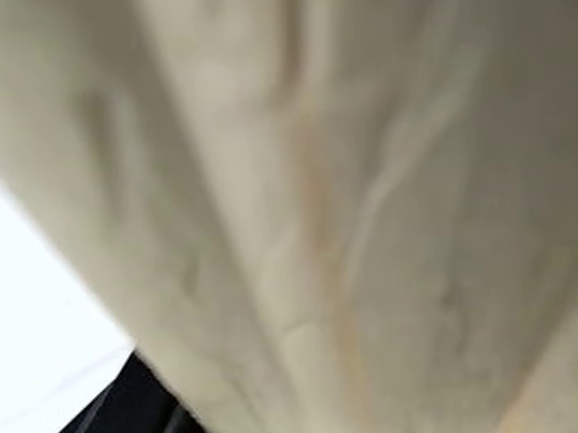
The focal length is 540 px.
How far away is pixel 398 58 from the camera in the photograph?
4.4 cm

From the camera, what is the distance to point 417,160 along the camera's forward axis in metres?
0.045

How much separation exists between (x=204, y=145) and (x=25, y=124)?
17 millimetres

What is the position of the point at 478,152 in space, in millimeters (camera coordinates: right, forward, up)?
(15, 43, 5)

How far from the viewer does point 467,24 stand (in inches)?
1.63

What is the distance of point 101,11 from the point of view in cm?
5.1

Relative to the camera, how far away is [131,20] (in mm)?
51

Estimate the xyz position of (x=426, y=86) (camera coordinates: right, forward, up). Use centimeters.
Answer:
(1.1, 4.4, 1.1)

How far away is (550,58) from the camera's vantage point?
1.58 inches

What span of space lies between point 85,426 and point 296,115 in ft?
0.133

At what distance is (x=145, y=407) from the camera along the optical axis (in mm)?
60

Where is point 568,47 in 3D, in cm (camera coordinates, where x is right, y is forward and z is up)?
(2.2, 4.0, 1.3)

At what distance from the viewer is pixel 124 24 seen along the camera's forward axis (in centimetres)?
5.1

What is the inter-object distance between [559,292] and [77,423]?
54mm

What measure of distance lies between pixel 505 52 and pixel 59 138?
4.0 centimetres

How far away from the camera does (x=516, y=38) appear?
41mm
